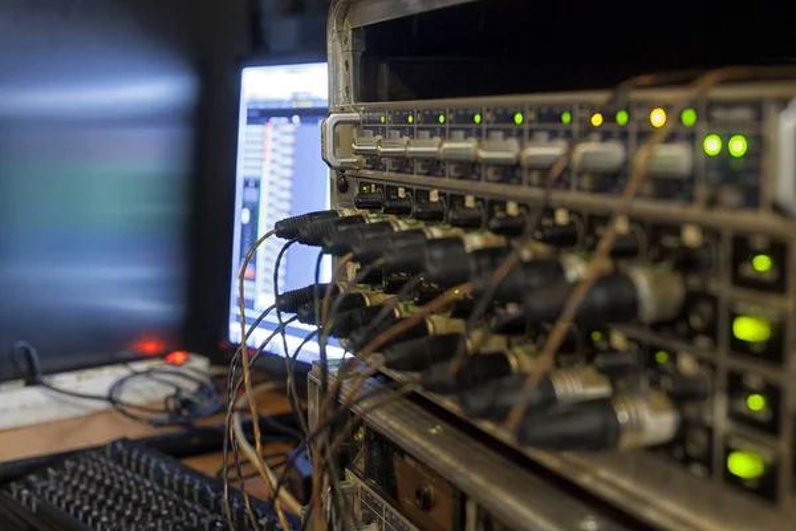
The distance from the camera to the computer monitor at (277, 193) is 151.8 centimeters.
